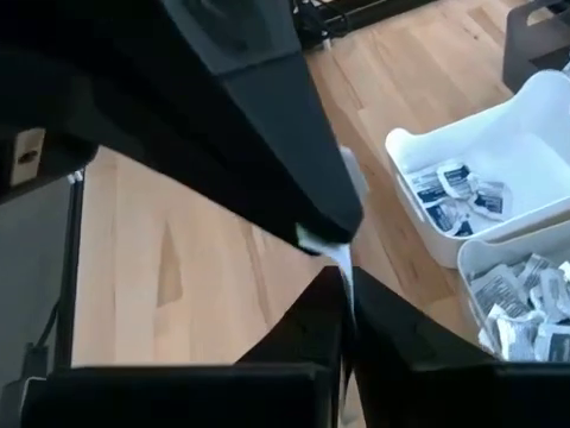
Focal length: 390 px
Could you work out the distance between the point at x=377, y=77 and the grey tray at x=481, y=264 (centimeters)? 32 centimeters.
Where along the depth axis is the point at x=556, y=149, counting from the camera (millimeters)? 397 millimeters.
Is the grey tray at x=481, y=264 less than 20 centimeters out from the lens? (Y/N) N.
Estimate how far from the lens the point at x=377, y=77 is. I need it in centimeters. 54 centimeters.
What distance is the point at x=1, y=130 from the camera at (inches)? 3 inches.
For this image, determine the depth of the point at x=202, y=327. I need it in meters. 0.41 meters.
